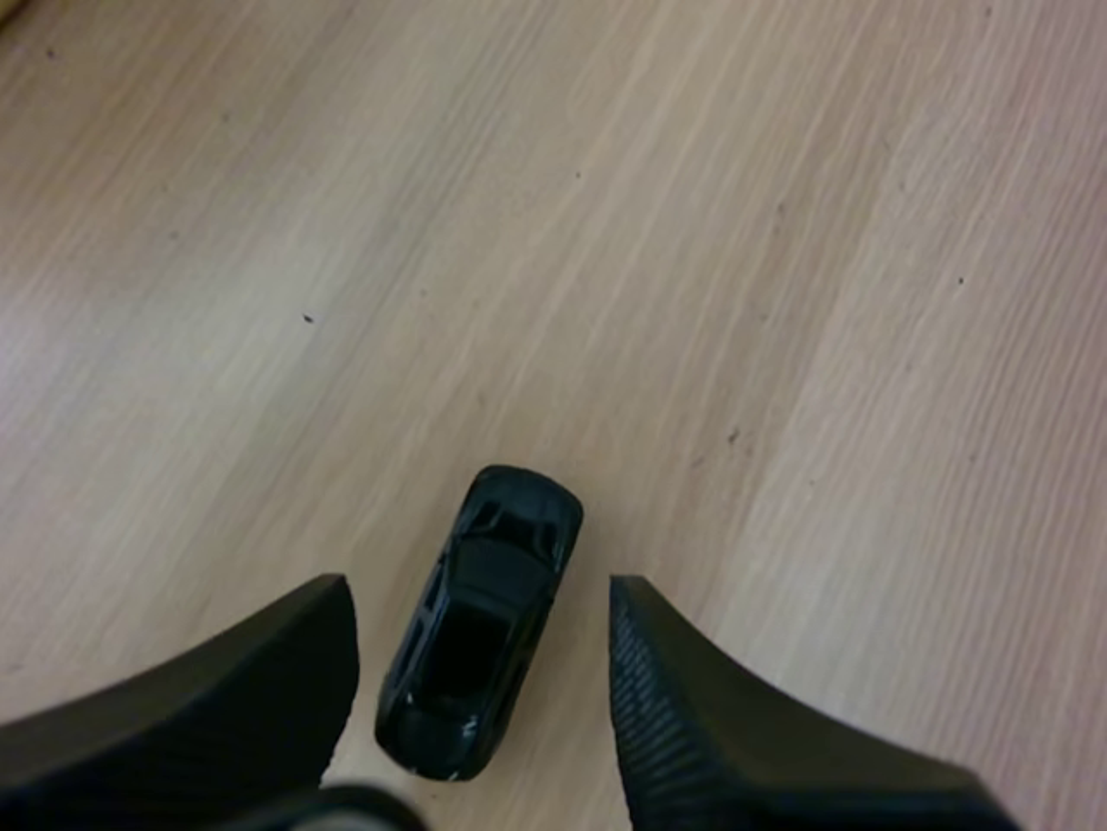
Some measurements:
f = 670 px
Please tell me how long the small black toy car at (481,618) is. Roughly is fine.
3 inches
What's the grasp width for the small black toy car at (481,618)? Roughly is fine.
1 inch
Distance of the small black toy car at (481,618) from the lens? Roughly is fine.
6 inches
